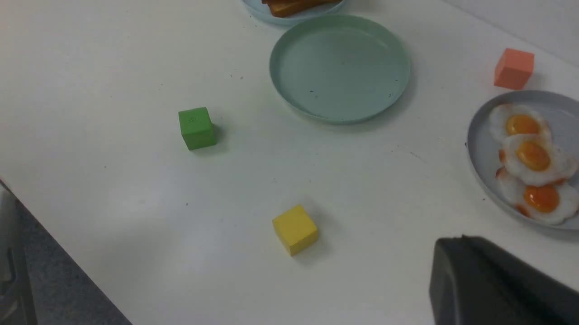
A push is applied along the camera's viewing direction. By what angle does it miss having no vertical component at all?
Approximately 61 deg
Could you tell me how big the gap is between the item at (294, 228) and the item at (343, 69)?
Approximately 13.5 cm
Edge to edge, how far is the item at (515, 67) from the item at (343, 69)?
Approximately 11.1 cm
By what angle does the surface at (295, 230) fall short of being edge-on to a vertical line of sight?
Approximately 85 deg
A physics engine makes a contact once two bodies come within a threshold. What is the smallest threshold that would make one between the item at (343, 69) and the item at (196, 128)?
Approximately 10.2 cm
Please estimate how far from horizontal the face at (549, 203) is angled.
Approximately 12 deg
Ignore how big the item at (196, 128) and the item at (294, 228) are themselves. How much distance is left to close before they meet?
Approximately 13.8 cm
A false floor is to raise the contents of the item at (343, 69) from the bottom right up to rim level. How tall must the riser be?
Approximately 1.2 cm
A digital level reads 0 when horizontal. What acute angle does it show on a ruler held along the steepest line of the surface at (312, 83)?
Approximately 0 deg
